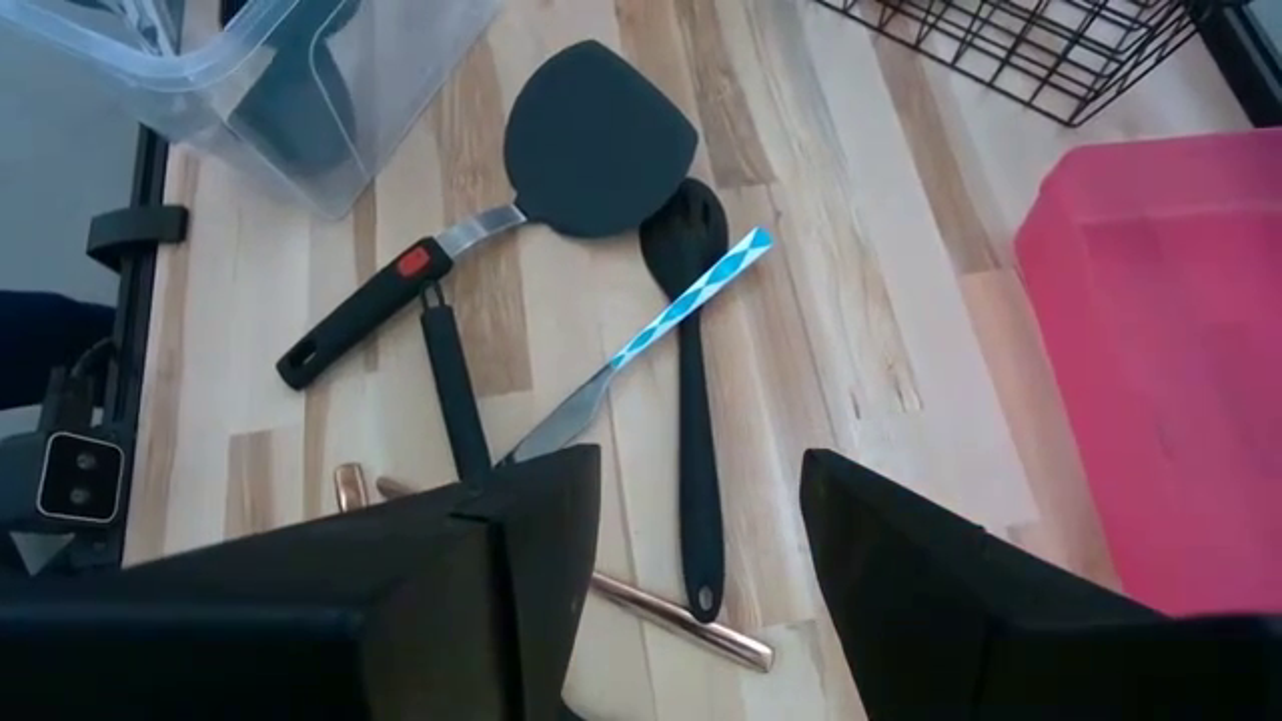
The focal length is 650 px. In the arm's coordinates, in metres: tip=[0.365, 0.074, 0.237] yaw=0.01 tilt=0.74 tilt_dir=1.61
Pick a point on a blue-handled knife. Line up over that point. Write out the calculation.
Blue-handled knife: at (672, 319)
Where the gripper would land: (674, 574)
Error right in the picture ≈ 0.000 m
Error up in the picture ≈ 0.138 m
Picture right, in the arm's axes = (cos(yaw), sin(yaw)) = (cos(0.01), sin(0.01)) = (1.000, 0.010)
Picture up, in the arm's axes = (-sin(yaw), cos(yaw)) = (-0.010, 1.000)
Move = error right · picture right + error up · picture up = 0.000 · (1.000, 0.010) + 0.138 · (-0.010, 1.000) = (-0.001, 0.138) m
New position = tip + move = (0.365, 0.074) + (-0.001, 0.138) = (0.364, 0.212) m
Length of the move = √((-0.001)² + 0.138²) = 0.138 m
Lined up already (within 0.02 m)? 0.138 ≥ 0.02, so no
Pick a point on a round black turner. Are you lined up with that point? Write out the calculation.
Round black turner: at (599, 137)
Where the gripper would land: (674, 574)
Error right in the picture ≈ -0.042 m
Error up in the picture ≈ 0.256 m
Picture right, in the arm's axes = (cos(yaw), sin(yaw)) = (cos(0.01), sin(0.01)) = (1.000, 0.010)
Picture up, in the arm's axes = (-sin(yaw), cos(yaw)) = (-0.010, 1.000)
Move = error right · picture right + error up · picture up = -0.042 · (1.000, 0.010) + 0.256 · (-0.010, 1.000) = (-0.045, 0.256) m
New position = tip + move = (0.365, 0.074) + (-0.045, 0.256) = (0.320, 0.330) m
Length of the move = √((-0.045)² + 0.256²) = 0.260 m
Lined up (within 0.02 m)? 0.260 ≥ 0.02, so no
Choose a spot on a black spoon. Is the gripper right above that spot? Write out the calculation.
Black spoon: at (690, 361)
Where the gripper would land: (674, 574)
Error right in the picture ≈ 0.011 m
Error up in the picture ≈ 0.117 m
Picture right, in the arm's axes = (cos(yaw), sin(yaw)) = (cos(0.01), sin(0.01)) = (1.000, 0.010)
Picture up, in the arm's axes = (-sin(yaw), cos(yaw)) = (-0.010, 1.000)
Move = error right · picture right + error up · picture up = 0.011 · (1.000, 0.010) + 0.117 · (-0.010, 1.000) = (0.010, 0.117) m
New position = tip + move = (0.365, 0.074) + (0.010, 0.117) = (0.375, 0.191) m
Length of the move = √(0.010² + 0.117²) = 0.117 m
Lined up (within 0.02 m)? 0.117 ≥ 0.02, so no
